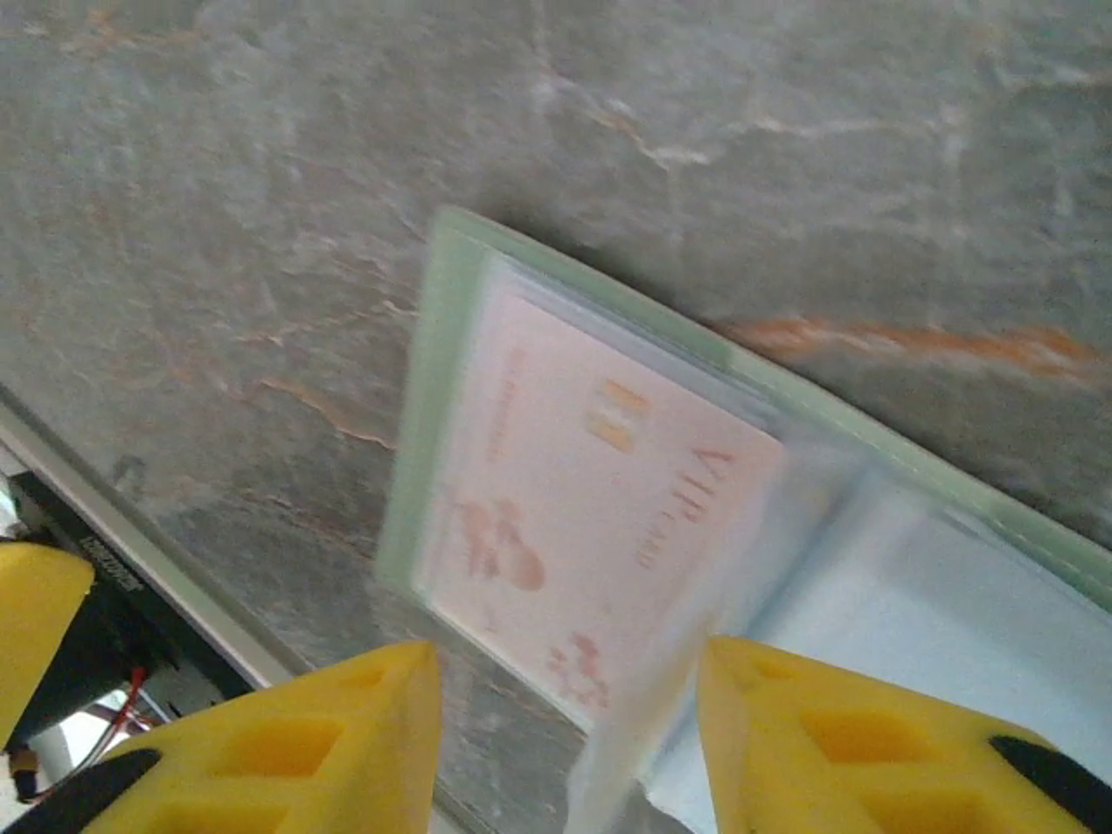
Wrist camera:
Q1. What width must the gripper clear to close on the pale pink credit card? Round it. Reply in plain English.
A1. About 6 cm, judging by the image.

